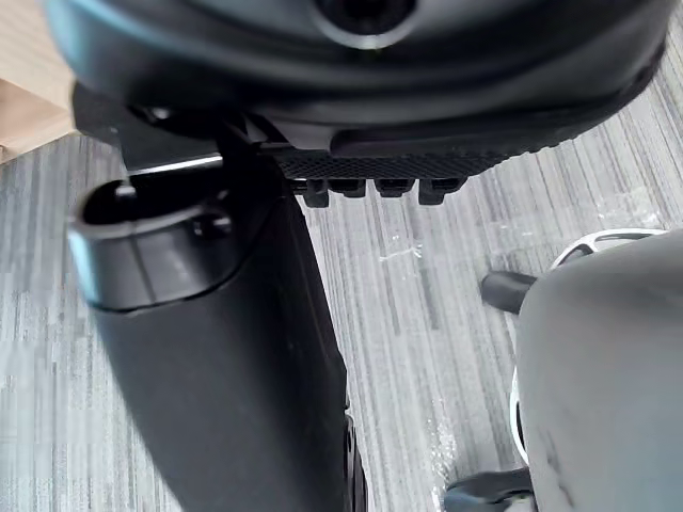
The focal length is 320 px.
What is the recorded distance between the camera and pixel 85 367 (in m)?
0.772

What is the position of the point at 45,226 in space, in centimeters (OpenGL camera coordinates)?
(-85.5, 10.3, -90.0)

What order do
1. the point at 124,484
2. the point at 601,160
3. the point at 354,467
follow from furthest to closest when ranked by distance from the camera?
the point at 124,484, the point at 601,160, the point at 354,467

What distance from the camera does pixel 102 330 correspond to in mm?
42

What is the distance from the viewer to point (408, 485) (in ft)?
1.784

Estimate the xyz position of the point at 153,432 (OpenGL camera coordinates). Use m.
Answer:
(-0.030, -0.026, -0.050)

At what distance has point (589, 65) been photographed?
4.4 centimetres

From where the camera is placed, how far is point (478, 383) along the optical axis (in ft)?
1.759

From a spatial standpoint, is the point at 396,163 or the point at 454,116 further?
the point at 396,163

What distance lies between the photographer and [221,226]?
4.1 centimetres

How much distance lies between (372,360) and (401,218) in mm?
268

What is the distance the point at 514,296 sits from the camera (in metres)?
0.478

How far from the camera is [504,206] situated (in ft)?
1.846

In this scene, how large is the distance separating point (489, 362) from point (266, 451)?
56.1 centimetres

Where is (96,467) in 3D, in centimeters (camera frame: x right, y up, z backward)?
(-57.0, -46.4, -72.1)

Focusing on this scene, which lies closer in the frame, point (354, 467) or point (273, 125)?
point (273, 125)

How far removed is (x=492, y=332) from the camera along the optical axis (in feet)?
1.774

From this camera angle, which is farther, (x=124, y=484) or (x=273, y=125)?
(x=124, y=484)

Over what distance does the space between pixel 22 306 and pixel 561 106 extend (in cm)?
125.9

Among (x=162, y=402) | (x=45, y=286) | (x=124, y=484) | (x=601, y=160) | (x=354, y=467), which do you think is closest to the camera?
(x=162, y=402)

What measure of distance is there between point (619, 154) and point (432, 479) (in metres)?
0.620

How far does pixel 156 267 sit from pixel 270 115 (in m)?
0.026

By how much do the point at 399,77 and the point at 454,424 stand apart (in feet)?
1.970
